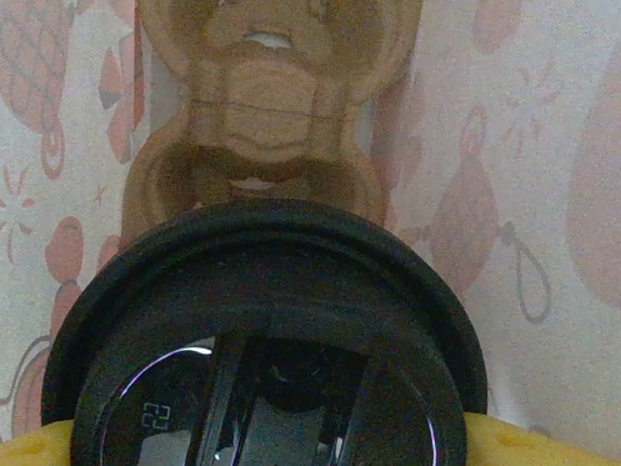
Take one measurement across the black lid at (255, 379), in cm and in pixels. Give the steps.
True size ≈ 8.4 cm
Edge pixels: (45, 378), (485, 382)
Apparent size = sqrt((485 - 45)^2 + (382 - 378)^2) = 440 px
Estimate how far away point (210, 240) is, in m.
0.09
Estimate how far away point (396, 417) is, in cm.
8.0
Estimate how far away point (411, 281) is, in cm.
9.0
